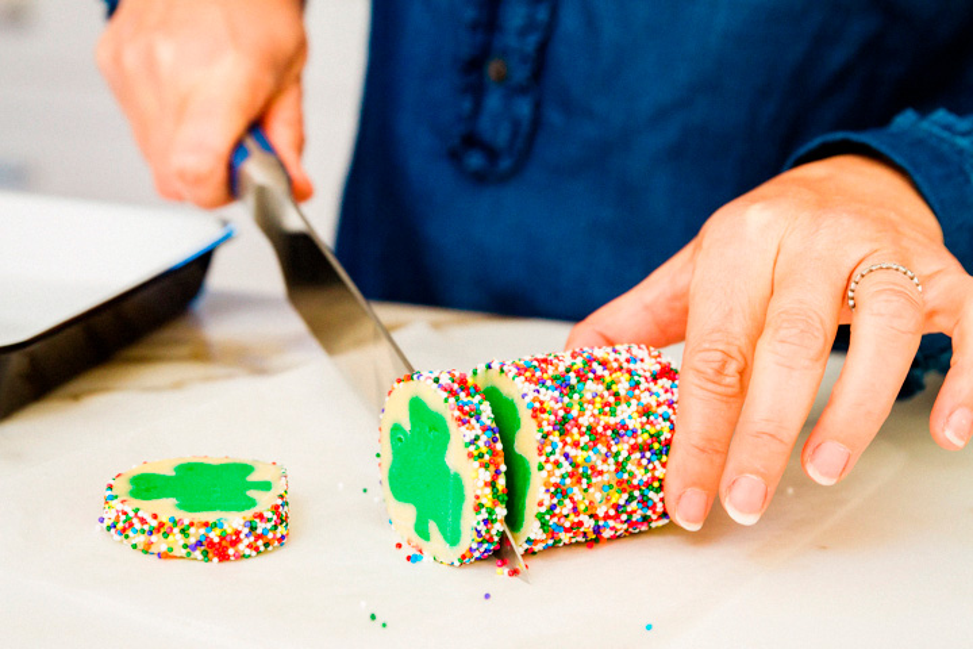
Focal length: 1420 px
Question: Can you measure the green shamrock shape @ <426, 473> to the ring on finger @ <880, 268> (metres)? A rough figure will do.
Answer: 0.14

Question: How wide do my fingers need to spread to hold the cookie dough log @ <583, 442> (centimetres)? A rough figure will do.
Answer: 5

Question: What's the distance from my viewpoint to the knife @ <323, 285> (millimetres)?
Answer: 502

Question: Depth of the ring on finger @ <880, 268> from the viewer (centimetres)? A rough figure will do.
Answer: 40

